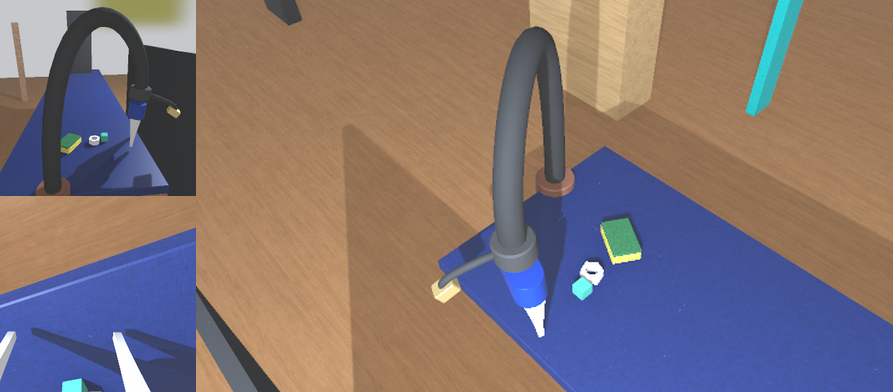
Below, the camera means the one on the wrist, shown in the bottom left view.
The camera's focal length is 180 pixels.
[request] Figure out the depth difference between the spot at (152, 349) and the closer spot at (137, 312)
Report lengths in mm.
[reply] Something like 31 millimetres.
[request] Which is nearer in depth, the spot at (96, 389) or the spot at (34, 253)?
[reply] The spot at (96, 389) sits closer.
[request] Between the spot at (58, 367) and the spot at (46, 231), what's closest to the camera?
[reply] The spot at (58, 367) is closest.
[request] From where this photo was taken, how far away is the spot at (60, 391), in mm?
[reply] I'd say 251 millimetres.
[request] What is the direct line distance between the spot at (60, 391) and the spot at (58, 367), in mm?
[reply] It comes to 54 millimetres.
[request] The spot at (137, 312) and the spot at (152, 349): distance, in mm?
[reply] I'd say 59 millimetres.
